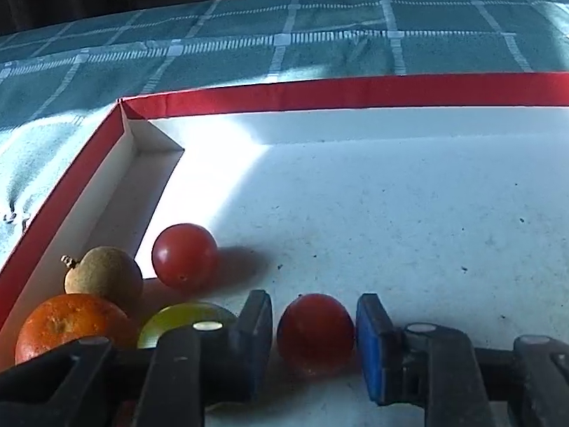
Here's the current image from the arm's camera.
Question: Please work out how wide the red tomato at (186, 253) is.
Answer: 2.5 cm

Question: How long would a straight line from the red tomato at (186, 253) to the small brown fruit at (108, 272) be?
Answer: 3.1 cm

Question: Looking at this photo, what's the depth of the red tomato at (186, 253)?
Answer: 19.1 cm

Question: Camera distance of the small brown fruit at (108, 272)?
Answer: 17.6 cm

